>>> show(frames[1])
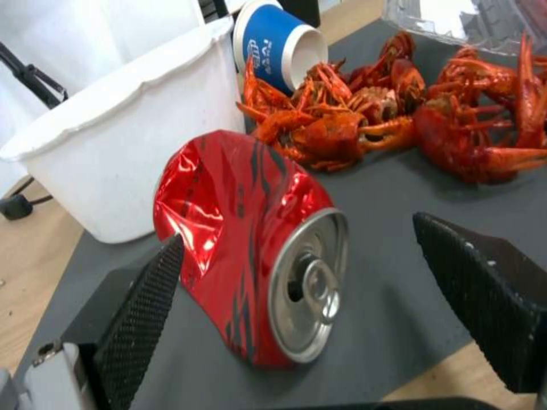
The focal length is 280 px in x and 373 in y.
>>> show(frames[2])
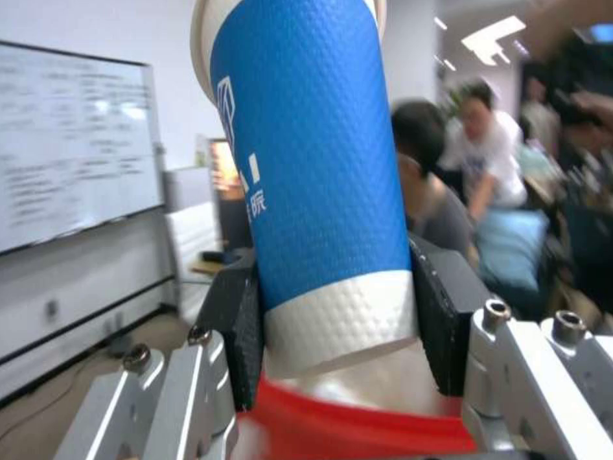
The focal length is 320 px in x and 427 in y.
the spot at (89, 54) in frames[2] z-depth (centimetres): 215
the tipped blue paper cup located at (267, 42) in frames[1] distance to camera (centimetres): 32
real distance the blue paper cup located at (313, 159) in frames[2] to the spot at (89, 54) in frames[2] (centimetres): 269
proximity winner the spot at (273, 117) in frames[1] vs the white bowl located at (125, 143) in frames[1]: white bowl located at (125, 143) in frames[1]
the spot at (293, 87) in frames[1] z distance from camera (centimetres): 31
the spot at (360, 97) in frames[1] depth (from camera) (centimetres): 21
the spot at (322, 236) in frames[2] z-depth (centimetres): 9
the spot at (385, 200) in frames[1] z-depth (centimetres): 17
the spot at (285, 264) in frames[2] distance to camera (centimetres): 9
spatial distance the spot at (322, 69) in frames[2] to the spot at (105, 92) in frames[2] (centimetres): 264
